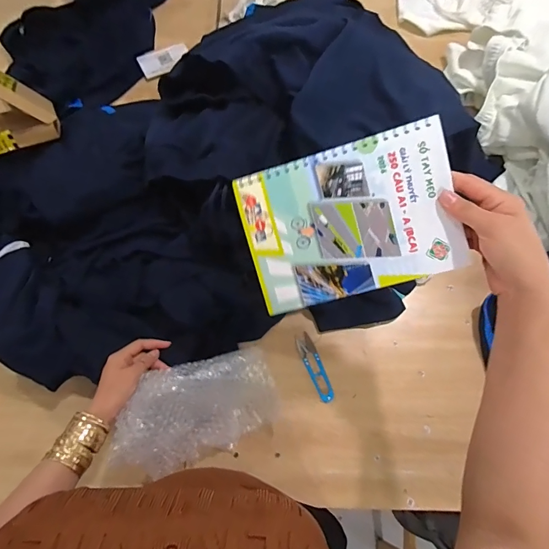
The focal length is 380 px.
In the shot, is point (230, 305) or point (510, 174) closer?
point (230, 305)

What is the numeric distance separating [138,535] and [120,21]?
40.00 inches

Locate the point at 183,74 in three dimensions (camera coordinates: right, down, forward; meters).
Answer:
(-0.130, -0.286, 0.540)

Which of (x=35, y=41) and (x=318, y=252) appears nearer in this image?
(x=318, y=252)

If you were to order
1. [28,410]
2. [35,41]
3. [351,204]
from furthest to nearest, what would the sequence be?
1. [35,41]
2. [28,410]
3. [351,204]

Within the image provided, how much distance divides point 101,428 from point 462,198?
1.690 feet

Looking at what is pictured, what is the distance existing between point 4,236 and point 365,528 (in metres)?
1.312

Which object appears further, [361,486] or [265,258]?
[361,486]

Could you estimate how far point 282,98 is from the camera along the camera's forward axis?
21.69 inches

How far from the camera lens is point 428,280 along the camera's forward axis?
0.671 m

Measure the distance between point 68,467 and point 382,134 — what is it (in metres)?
0.519

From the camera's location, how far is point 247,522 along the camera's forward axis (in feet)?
0.816

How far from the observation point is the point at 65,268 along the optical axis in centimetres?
59.8

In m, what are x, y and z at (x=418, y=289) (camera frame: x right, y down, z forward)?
(0.255, 0.026, 0.668)

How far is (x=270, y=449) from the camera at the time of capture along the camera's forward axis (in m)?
0.603

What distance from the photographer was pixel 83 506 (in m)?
0.259

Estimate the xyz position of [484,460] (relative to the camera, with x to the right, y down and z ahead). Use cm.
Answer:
(18.5, 16.4, 33.3)

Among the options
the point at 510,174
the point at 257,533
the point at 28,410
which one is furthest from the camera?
the point at 510,174

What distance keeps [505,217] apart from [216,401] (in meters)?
0.424

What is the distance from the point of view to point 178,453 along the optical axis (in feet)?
1.795

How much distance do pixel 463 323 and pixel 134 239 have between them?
558 millimetres

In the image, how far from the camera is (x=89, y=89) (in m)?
0.834

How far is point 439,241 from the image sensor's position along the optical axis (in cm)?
36.7
